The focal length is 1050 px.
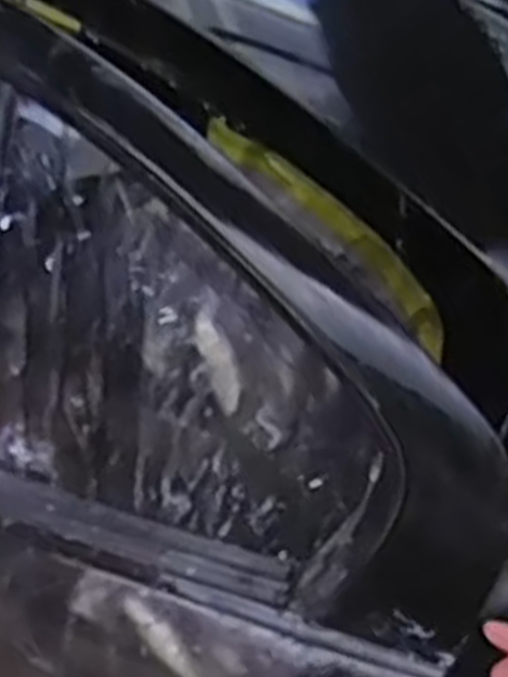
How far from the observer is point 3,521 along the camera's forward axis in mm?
714

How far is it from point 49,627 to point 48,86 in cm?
35.6

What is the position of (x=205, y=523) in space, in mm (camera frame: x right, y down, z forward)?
(-31, 118, 663)

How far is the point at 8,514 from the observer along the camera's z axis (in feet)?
2.343

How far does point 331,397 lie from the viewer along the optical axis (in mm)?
602

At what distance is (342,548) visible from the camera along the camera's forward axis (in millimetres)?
616

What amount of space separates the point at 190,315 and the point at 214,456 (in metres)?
0.089

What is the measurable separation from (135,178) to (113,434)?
0.540 ft

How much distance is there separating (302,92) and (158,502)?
0.281m

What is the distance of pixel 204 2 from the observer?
71.8cm

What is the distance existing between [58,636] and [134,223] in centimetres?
28.8

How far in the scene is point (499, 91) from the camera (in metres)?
0.666

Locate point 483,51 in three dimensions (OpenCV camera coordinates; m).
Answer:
(0.144, -0.181, 0.669)

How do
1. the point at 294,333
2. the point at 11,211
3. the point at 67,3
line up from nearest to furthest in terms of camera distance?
the point at 294,333 < the point at 11,211 < the point at 67,3

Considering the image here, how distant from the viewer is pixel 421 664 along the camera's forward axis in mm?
614

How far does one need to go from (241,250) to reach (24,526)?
254 mm

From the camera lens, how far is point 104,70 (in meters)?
0.610

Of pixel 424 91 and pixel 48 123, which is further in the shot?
pixel 424 91

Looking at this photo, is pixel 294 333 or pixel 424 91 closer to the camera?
pixel 294 333

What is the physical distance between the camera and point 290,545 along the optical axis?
2.106 feet

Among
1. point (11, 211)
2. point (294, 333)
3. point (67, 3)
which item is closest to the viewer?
point (294, 333)

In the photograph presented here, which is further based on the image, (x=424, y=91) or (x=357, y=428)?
(x=424, y=91)

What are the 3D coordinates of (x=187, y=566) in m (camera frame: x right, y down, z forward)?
(-0.042, 0.145, 0.661)
